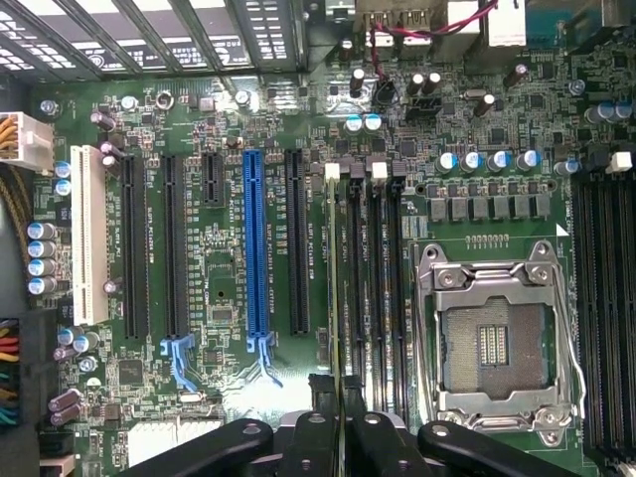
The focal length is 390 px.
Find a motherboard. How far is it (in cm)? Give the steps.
Pixel: (279, 231)
Opposite edges: (41, 261), (573, 260)
Size in pixels = √((573 − 41)² + (261 − 260)²) = 532 px
Physical size ≈ 26.7 cm
Distance = focal length × physical size / size in pixels = 390 × 26.7 / 532 = 19.6 cm
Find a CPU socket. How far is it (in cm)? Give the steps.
Pixel: (500, 365)
Opposite edges: (498, 262), (502, 430)
Size in pixels = √((502 − 498)² + (430 − 262)²) = 168 px
Physical size ≈ 8.3 cm
Distance = focal length × physical size / size in pixels = 390 × 8.3 / 168 = 19.3 cm
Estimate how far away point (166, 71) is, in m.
0.195
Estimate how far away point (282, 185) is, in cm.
19.8
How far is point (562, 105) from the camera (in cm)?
19.9
